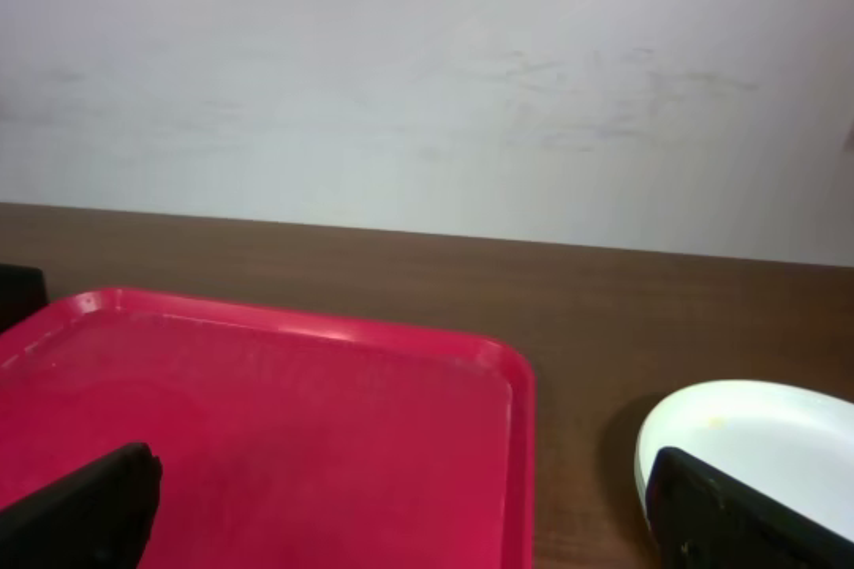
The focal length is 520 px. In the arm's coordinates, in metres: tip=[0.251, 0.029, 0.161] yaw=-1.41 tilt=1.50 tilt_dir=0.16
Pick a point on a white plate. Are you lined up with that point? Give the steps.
White plate: pixel (807, 448)
Spot straight below the gripper: below the image
Error right in the image: about 0.254 m
Error up in the image: about 0.166 m
Image right, in the arm's axes = (cos(yaw), sin(yaw)) = (cos(-1.41), sin(-1.41)) = (0.160, -0.987)
Image up, in the arm's axes = (-sin(yaw), cos(yaw)) = (0.987, 0.160)
Move = error right * image right + error up * image up = 0.254 * (0.160, -0.987) + 0.166 * (0.987, 0.160) = (0.204, -0.224) m
Goal = tip + move = (0.251, 0.029) + (0.204, -0.224) = (0.455, -0.195) m
Distance to move = sqrt(0.204^2 + (-0.224)^2) = 0.303 m
Lined up (within 0.02 m)? 0.303 >= 0.02, so no
